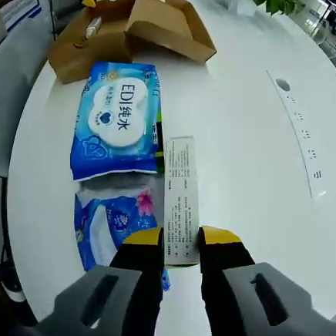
grip width for the long carton at (181,198):
1.0 in
deeper of the long carton at (181,198) and the table at (258,144):
The table
